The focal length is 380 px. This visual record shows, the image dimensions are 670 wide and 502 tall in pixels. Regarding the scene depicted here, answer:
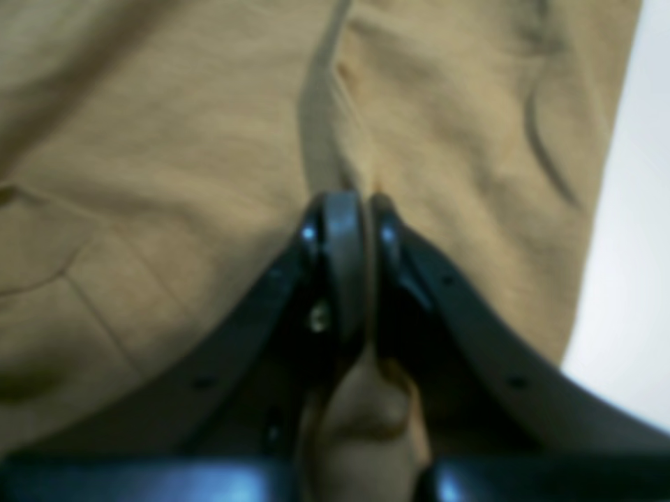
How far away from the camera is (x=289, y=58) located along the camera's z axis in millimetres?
128

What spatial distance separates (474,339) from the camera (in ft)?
0.211

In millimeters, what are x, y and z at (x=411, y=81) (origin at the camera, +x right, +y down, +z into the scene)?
(25, -54, 121)

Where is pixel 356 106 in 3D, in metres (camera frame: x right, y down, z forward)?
(0.007, -0.046, 0.121)

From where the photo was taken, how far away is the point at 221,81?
5.03 inches

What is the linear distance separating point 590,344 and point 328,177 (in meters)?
0.090

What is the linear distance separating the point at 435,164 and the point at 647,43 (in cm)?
9.8

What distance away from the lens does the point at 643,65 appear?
127 mm

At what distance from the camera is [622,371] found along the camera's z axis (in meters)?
0.102

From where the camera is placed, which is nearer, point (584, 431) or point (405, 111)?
point (584, 431)

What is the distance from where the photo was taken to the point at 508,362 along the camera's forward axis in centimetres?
5.9

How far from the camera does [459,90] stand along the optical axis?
11.7cm

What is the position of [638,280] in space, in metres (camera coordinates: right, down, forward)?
(0.092, 0.009, 0.109)

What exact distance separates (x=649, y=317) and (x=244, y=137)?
13.5cm

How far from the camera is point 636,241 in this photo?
0.111 meters

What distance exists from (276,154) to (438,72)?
0.058 m

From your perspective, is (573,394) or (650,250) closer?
(573,394)

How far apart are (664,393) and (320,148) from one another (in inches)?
4.84

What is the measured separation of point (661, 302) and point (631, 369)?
0.023 m

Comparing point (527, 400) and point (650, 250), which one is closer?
point (527, 400)

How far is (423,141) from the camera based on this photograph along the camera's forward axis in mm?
117
